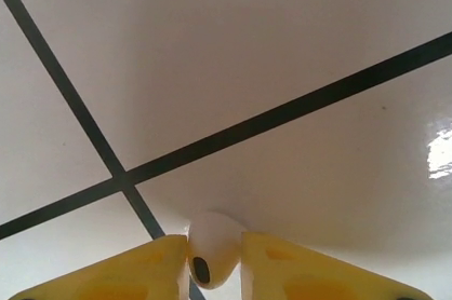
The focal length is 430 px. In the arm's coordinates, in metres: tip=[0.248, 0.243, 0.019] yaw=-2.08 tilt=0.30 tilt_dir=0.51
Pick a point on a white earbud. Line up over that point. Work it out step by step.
White earbud: pixel (213, 243)
Where the gripper would land: (215, 255)
Offset right in the picture ~ -0.001 m
Offset up in the picture ~ 0.002 m
Picture right, in the arm's axes = (cos(yaw), sin(yaw)) = (cos(-2.08), sin(-2.08)) = (-0.487, -0.873)
Picture up, in the arm's axes = (-sin(yaw), cos(yaw)) = (0.873, -0.487)
Move = offset right * picture right + offset up * picture up = -0.001 * (-0.487, -0.873) + 0.002 * (0.873, -0.487) = (0.002, 0.000) m
New position = tip + move = (0.248, 0.243) + (0.002, 0.000) = (0.250, 0.243) m
Length of the move = sqrt(0.002**2 + 0.000**2) = 0.002 m
Lined up before the move (within 0.02 m)? 0.002 < 0.02, so yes
